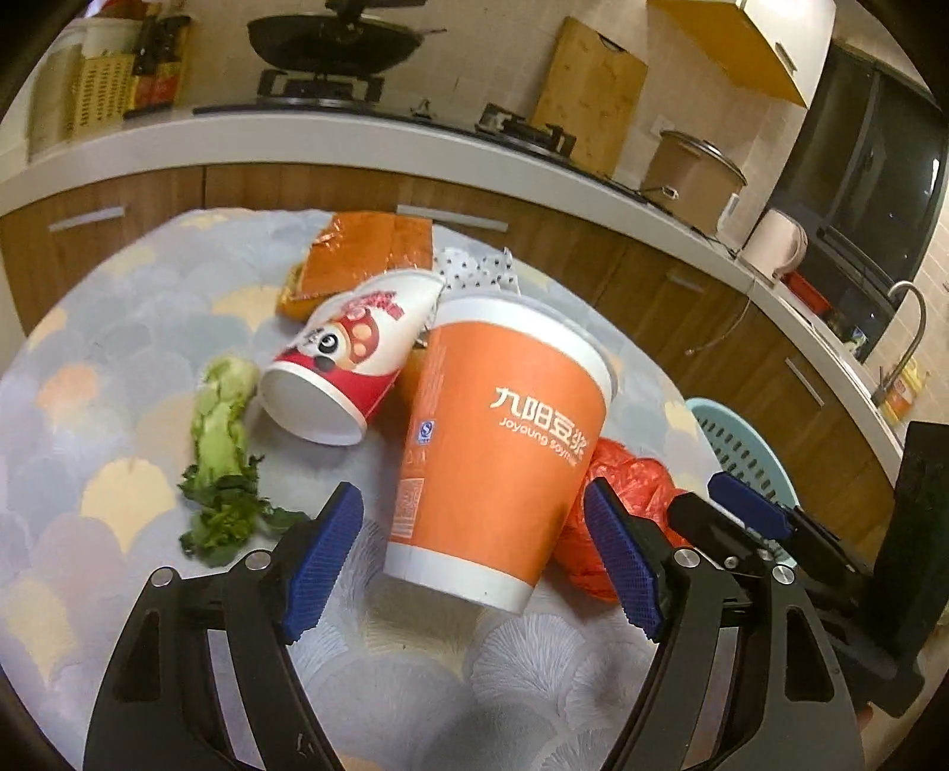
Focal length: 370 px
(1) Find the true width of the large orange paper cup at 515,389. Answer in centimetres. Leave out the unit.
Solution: 6.7
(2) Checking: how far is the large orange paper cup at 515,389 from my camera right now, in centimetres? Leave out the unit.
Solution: 12.8
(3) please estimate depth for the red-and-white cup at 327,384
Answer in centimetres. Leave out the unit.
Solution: 12.4
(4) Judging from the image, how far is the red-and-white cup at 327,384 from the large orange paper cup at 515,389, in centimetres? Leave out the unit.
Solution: 6.7
